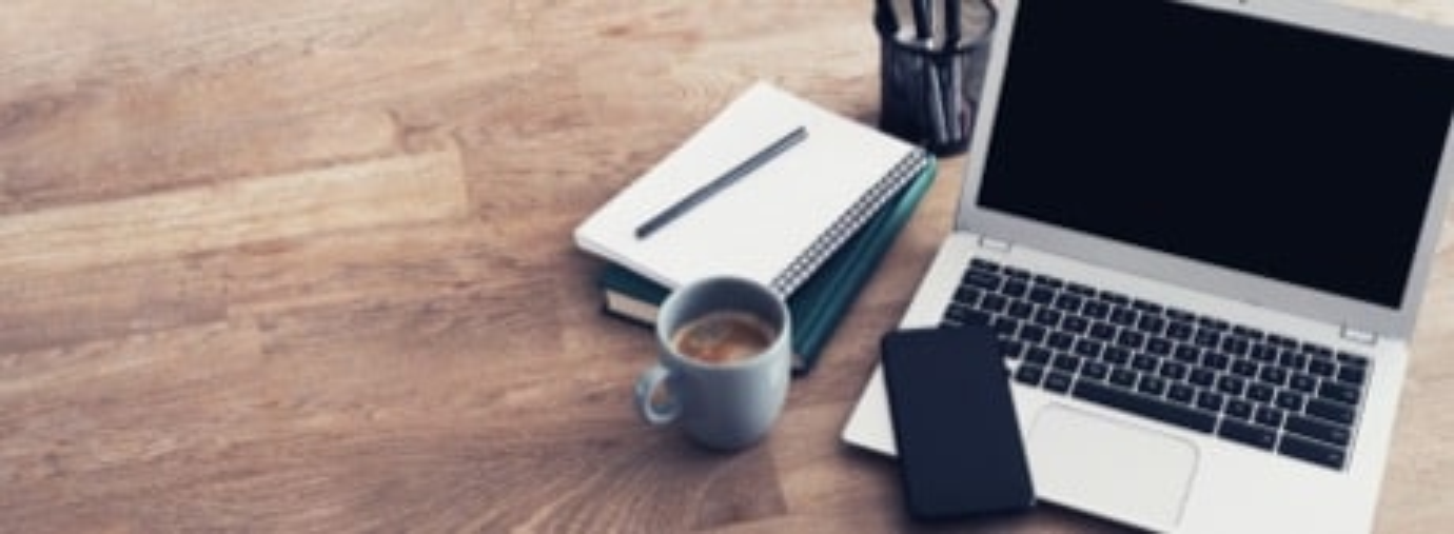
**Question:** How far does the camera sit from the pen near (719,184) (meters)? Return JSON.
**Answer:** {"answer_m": 1.95}

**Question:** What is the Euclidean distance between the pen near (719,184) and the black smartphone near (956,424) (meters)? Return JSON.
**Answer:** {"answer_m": 0.27}

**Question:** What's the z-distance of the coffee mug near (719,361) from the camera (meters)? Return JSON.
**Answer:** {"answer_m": 1.78}

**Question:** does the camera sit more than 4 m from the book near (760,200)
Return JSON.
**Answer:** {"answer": false}

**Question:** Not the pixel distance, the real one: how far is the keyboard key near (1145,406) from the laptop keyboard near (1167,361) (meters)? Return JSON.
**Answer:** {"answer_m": 0.04}

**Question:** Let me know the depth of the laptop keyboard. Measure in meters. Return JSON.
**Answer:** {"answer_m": 1.83}

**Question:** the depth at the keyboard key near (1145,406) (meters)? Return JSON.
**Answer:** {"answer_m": 1.80}

